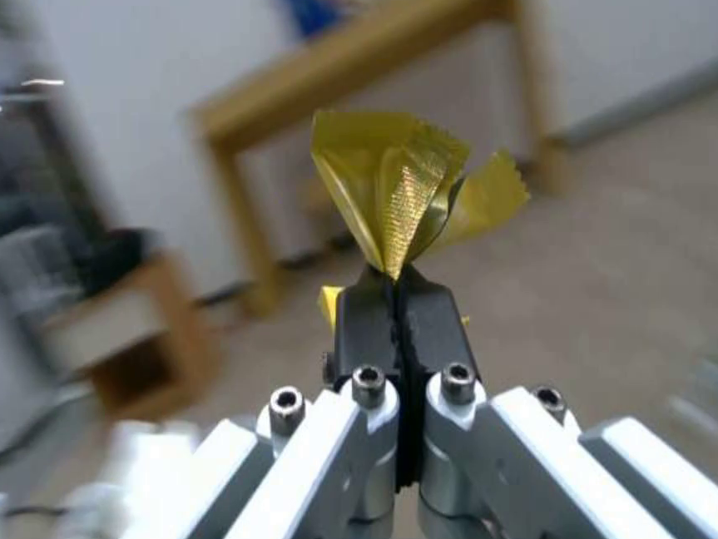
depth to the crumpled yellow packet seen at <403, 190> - 0.13 metres.
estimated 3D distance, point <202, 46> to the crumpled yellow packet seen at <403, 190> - 2.16 metres.
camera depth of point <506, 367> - 1.03 metres.
